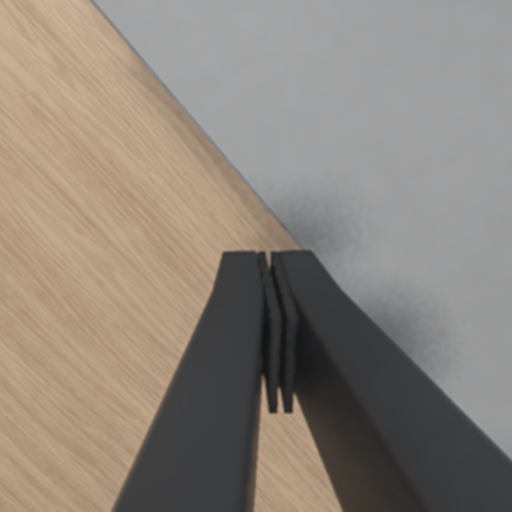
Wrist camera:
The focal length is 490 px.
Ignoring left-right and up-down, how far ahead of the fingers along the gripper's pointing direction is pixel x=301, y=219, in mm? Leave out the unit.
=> 120
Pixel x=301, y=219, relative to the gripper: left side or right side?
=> right
